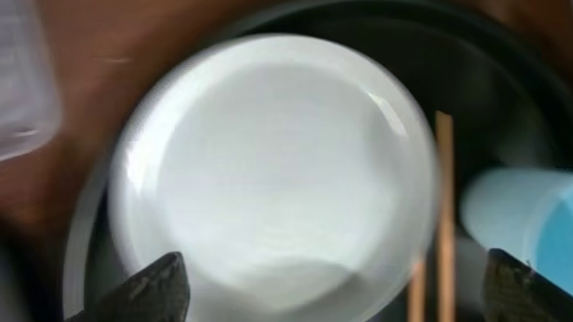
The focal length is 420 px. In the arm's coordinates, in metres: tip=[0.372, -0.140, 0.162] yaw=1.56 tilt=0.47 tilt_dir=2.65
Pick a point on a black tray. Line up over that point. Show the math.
Black tray: at (469, 69)
Going straight down, the gripper lands at: (276, 168)
Error right in the image ≈ 0.134 m
Error up in the image ≈ 0.066 m
Image right, in the arm's axes = (cos(yaw), sin(yaw)) = (cos(1.56), sin(1.56)) = (0.011, 1.000)
Image up, in the arm's axes = (-sin(yaw), cos(yaw)) = (-1.000, 0.011)
Move = error right × image right + error up × image up = 0.134 × (0.011, 1.000) + 0.066 × (-1.000, 0.011) = (-0.065, 0.135) m
Target = tip + move = (0.372, -0.140) + (-0.065, 0.135) = (0.307, -0.005) m
Distance to move = √((-0.065)² + 0.135²) = 0.150 m
Lined up to begin with (within 0.02 m)? 0.150 ≥ 0.02, so no
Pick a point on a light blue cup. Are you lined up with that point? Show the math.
Light blue cup: at (564, 219)
Going straight down, the gripper lands at: (276, 168)
Error right in the image ≈ 0.172 m
Error up in the image ≈ -0.029 m
Image right, in the arm's axes = (cos(yaw), sin(yaw)) = (cos(1.56), sin(1.56)) = (0.011, 1.000)
Image up, in the arm's axes = (-sin(yaw), cos(yaw)) = (-1.000, 0.011)
Move = error right × image right + error up × image up = 0.172 × (0.011, 1.000) + (-0.029) × (-1.000, 0.011) = (0.031, 0.172) m
Target = tip + move = (0.372, -0.140) + (0.031, 0.172) = (0.403, 0.032) m
Distance to move = √(0.031² + 0.172²) = 0.175 m
Lined up (within 0.02 m)? 0.175 ≥ 0.02, so no
